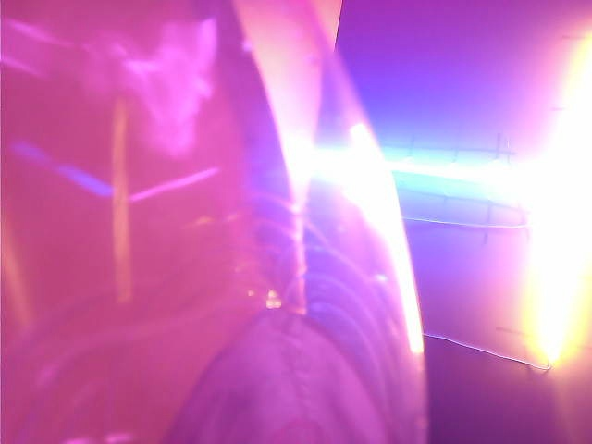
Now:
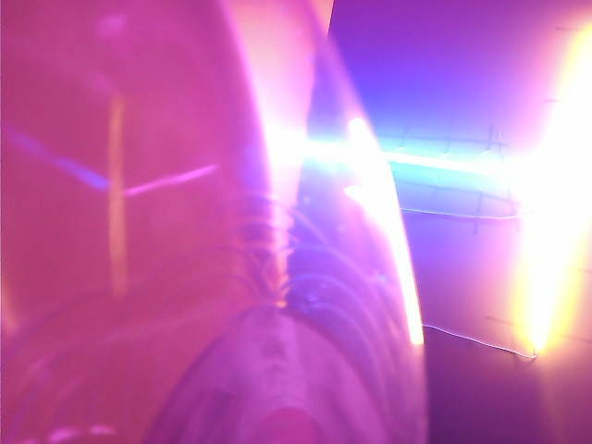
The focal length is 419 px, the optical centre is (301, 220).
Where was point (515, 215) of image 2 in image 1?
[525, 225]
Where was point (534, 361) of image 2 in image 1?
[548, 372]
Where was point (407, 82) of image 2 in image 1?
[413, 93]
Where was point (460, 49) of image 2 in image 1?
[465, 59]
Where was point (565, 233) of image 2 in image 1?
[577, 241]
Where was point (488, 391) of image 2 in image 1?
[502, 404]
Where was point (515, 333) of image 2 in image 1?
[528, 344]
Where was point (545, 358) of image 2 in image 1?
[559, 369]
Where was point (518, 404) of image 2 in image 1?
[533, 417]
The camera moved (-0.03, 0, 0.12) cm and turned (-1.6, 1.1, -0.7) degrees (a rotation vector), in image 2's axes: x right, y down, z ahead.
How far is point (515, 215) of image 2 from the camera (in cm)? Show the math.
Same point in image 1: (525, 225)
Lens distortion: small
Without the rotation = (525, 225) rotated by (1.6, -1.1, 0.7) degrees = (515, 216)
Shift in y = 216 − 215 = 1 px, too small to triangulate
Depth ≈ 159.2 cm
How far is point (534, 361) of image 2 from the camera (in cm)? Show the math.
Same point in image 1: (548, 372)
Lens distortion: small
Without the rotation = (548, 372) rotated by (1.6, -1.1, 0.7) degrees = (533, 360)
Shift in x = 533 − 534 = -1 px, too small to triangulate
Depth ≈ 152.0 cm
